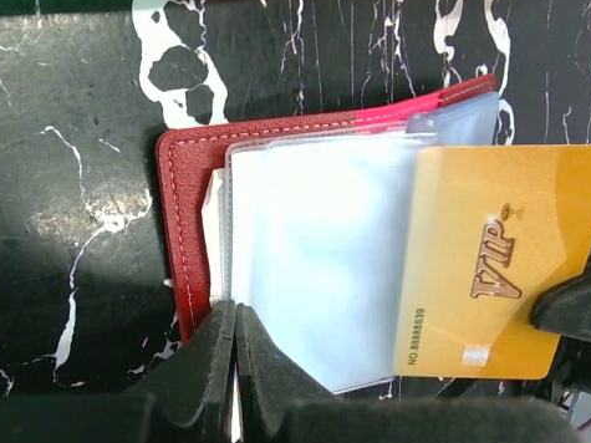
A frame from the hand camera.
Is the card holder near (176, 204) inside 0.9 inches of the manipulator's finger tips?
No
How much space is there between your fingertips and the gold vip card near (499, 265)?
3.3 inches
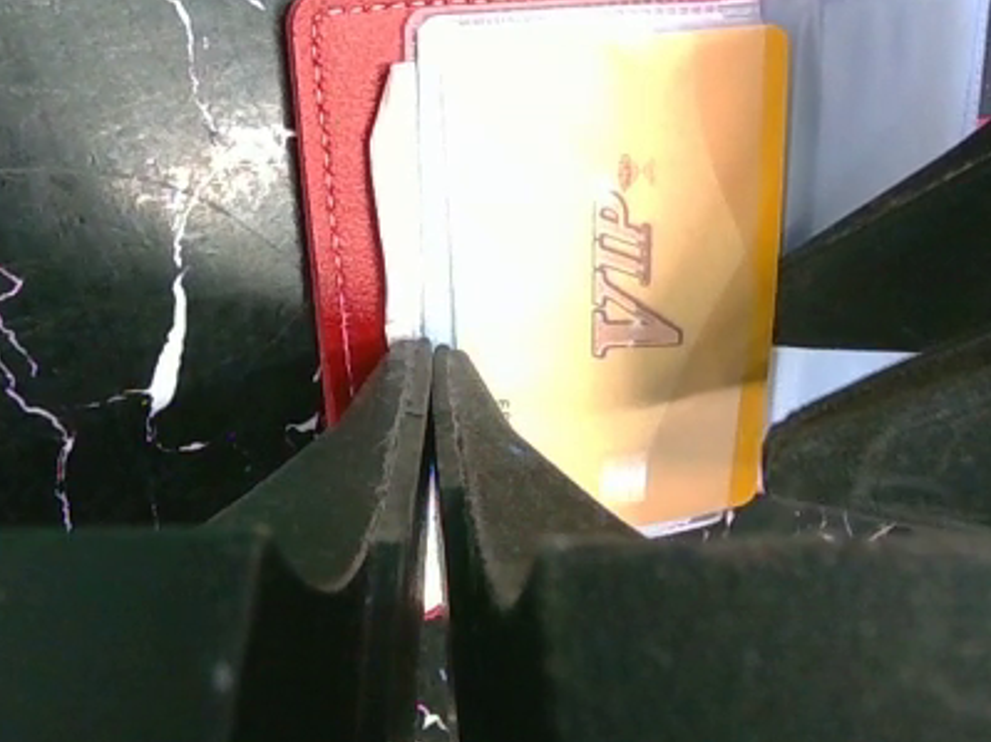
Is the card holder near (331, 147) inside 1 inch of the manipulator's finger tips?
No
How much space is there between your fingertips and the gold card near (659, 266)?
1.6 inches
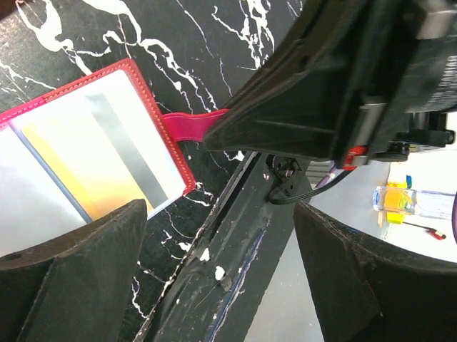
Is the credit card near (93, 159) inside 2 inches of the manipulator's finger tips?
No
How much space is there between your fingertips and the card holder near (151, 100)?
3.5 inches
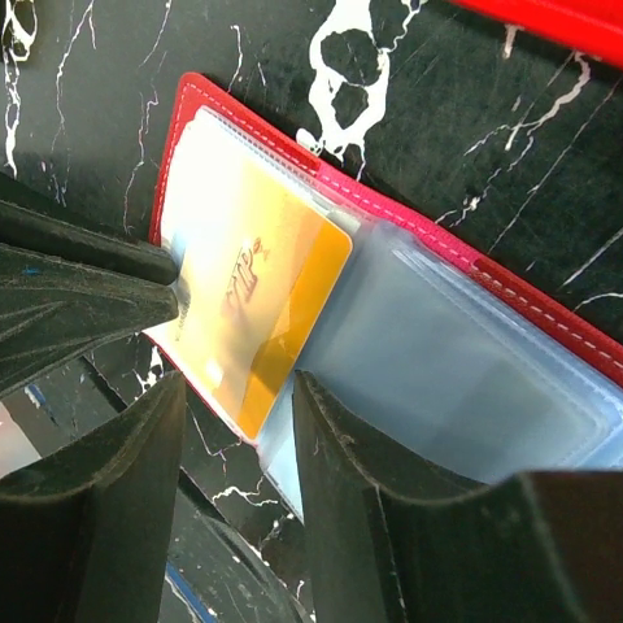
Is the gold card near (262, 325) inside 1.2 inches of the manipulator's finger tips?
Yes
